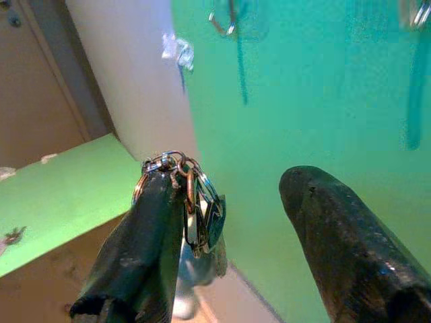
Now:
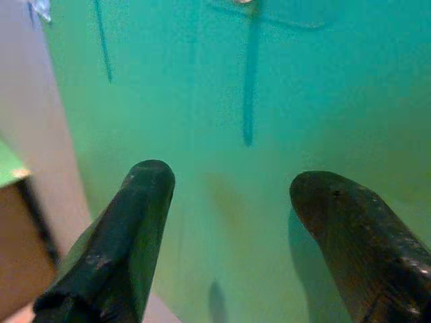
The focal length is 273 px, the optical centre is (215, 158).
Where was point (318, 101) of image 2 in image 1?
out of view
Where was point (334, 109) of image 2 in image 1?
out of view
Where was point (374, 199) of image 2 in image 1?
on the gripper
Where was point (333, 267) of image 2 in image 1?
on the gripper
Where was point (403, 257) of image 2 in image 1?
on the gripper
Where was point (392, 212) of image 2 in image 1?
on the gripper
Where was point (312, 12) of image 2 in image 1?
out of view
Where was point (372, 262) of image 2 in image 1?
on the gripper
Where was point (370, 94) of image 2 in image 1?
out of view
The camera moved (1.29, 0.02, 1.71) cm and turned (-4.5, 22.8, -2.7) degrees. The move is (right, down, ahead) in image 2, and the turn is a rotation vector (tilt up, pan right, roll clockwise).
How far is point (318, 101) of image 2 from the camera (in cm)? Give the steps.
Same point in image 1: out of view, so can't triangulate
Depth ~ 9.4 cm
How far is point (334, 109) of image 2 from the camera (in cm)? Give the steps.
Same point in image 1: out of view, so can't triangulate
Depth ~ 9.1 cm
